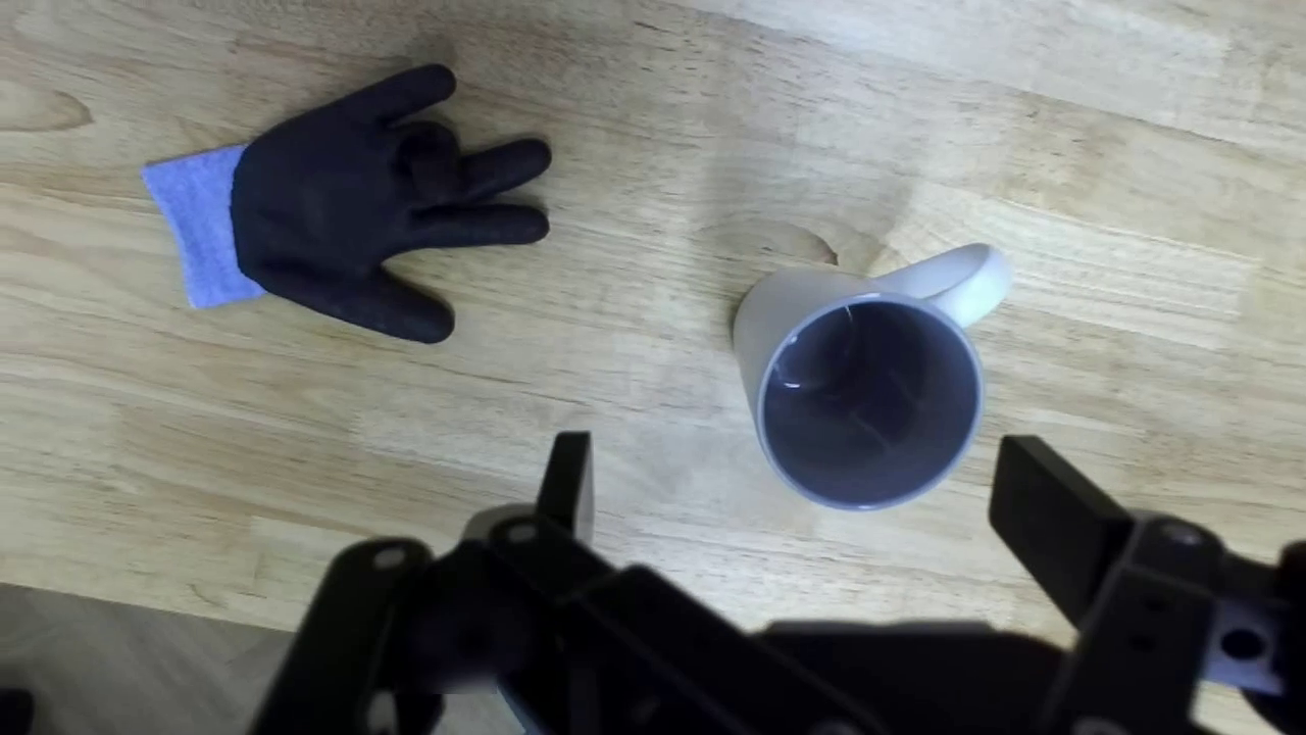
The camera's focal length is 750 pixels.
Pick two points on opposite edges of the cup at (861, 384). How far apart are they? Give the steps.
True size ≈ 8.5 cm
Opposite edges: (747, 400), (982, 369)
Size in pixels = √((982 − 747)² + (400 − 369)²) = 237 px
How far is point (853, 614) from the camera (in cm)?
44.4
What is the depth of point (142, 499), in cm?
41.3
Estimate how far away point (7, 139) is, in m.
0.36
